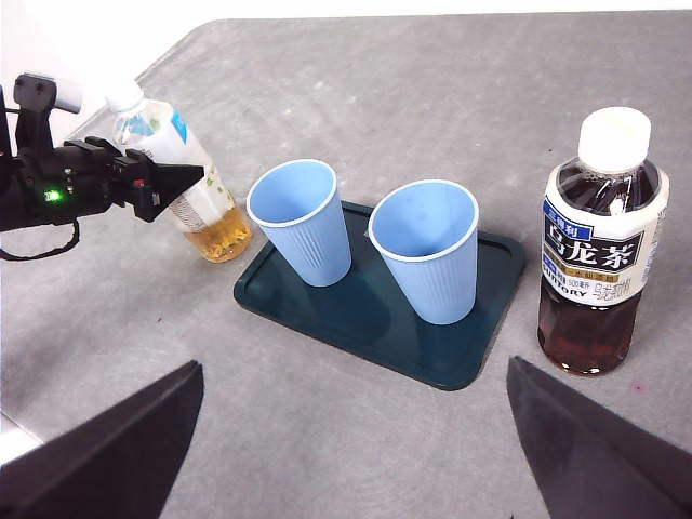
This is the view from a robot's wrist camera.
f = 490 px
I'm curious how wide the cups at (301, 222) is. (in metres) Tell me briefly.

It measures about 0.072 meters.

I'm curious how long the cups at (301, 222) is. (in metres) Tell me briefly.

close to 0.119 meters

What is the depth value of the cups at (301, 222)? (in metres) Tell me briefly.

Its depth is about 0.408 meters.

